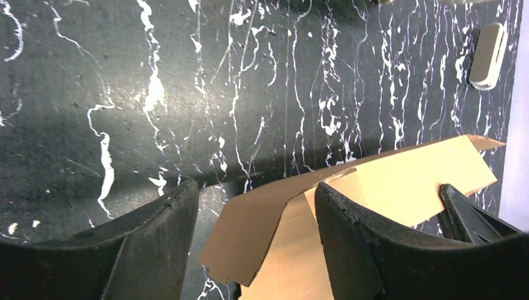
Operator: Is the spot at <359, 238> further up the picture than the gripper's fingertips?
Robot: no
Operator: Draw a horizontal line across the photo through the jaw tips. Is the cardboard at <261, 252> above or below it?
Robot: below
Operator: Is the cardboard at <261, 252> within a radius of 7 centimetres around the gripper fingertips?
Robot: yes
